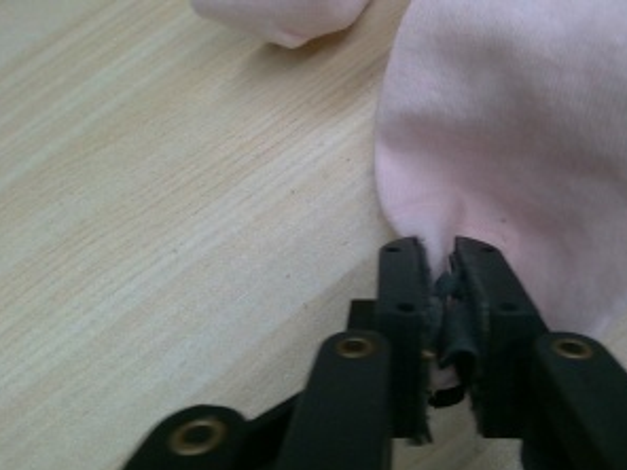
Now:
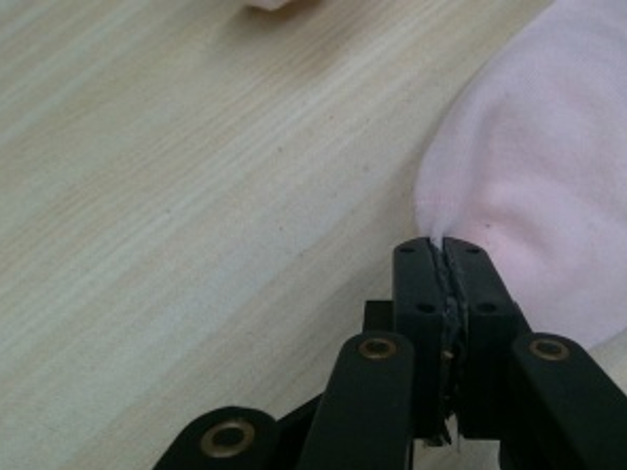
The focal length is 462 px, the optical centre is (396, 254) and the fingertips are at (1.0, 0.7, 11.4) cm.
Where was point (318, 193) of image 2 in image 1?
[328, 240]
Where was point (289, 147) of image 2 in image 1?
[302, 189]
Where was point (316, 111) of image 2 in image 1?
[333, 152]
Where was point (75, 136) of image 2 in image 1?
[91, 169]
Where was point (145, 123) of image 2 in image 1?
[160, 158]
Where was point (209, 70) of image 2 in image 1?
[228, 106]
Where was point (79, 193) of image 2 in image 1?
[89, 228]
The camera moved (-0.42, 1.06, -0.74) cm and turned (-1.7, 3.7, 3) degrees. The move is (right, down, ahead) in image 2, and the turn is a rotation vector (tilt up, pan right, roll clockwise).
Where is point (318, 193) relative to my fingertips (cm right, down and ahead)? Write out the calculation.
Same point in image 1: (328, 240)
Lens distortion: small
Corrected for the turn = (328, 240) rotated by (1.7, -3.7, -3) degrees = (296, 230)
Disparity in y = 230 − 193 = 37 px
Pixels from centre = 230 − 254 = -24 px
Depth = (focal length × move down − pixels from centre × move ahead) / disparity = (462 × 1.06 − (-24) × (-0.74)) / 37 = (489.72 − 17.76) / 37 = 471.96 / 37 = 12.8 cm
Right of the camera = (x − centre x) × depth / focal length = (318 − 396) × 12.8 / 462 = -2.2 cm
Down from the camera = (y − centre y) × depth / focal length = (193 − 254) × 12.8 / 462 = -1.7 cm
Offset = (right, down, depth) − fingertips = (-2.2, -1.7, 12.8) − (1.0, 0.7, 11.4) = (-3.2, -2.4, 1.4) cm
Is that point where the fingertips would close? no
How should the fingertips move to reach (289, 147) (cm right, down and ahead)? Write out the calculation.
Same point in image 1: (302, 189)
Lens distortion: small
Corrected for the turn = (302, 189) rotated by (1.7, -3.7, -3) degrees = (266, 180)
Disparity in y = 180 − 147 = 33 px
Pixels from centre = 180 − 254 = -74 px
Depth = (focal length × move down − pixels from centre × move ahead) / disparity = (462 × 1.06 − (-74) × (-0.74)) / 33 = (489.72 − 54.76) / 33 = 434.96 / 33 = 13.2 cm
Right of the camera = (x − centre x) × depth / focal length = (289 − 396) × 13.2 / 462 = -3.1 cm
Down from the camera = (y − centre y) × depth / focal length = (147 − 254) × 13.2 / 462 = -3.1 cm
Offset = (right, down, depth) − fingertips = (-3.1, -3.1, 13.2) − (1.0, 0.7, 11.4) = (-4.1, -3.8, 1.8) cm
Is that point where the fingertips would close? no
